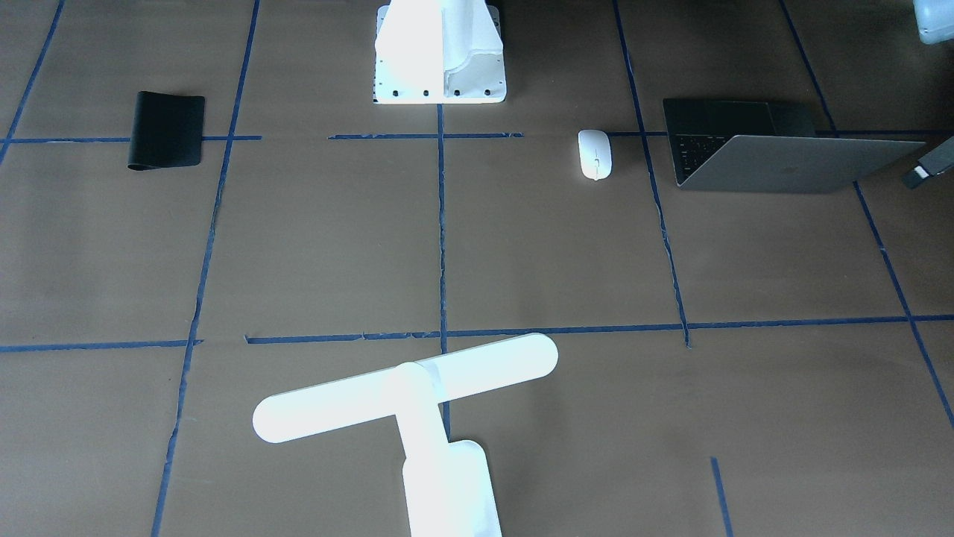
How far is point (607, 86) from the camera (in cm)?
106.6
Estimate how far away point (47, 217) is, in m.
0.885
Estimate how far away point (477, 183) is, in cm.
95.8
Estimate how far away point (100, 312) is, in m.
0.823
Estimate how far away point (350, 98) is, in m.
1.021
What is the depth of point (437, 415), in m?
0.437
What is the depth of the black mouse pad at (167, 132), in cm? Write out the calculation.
Real size ≈ 13.1 cm
Edges: (131, 130), (203, 134)
Size in pixels = sqrt((203 - 131)^2 + (134 - 130)^2) = 72 px
Focal length ≈ 510 px
Distance from the camera = focal length * real size / size in pixels = 510 * 13.1 / 72 = 92.8 cm
